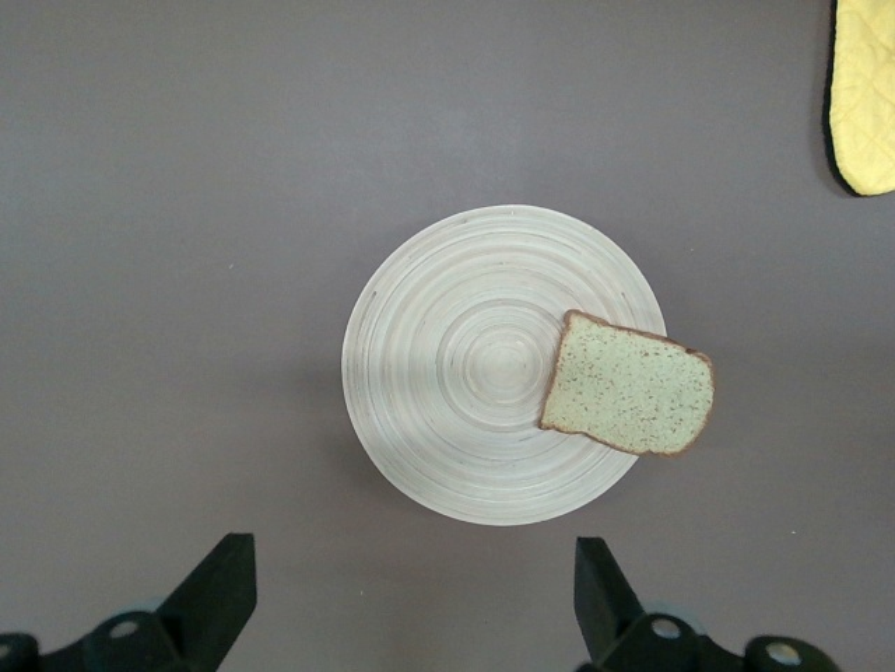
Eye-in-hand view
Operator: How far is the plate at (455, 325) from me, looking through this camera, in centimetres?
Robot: 51.2 cm.
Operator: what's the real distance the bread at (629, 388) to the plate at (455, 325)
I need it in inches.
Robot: 6.7 in.
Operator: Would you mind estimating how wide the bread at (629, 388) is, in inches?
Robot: 5.5 in.
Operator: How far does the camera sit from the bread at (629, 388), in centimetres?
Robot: 48.8 cm.
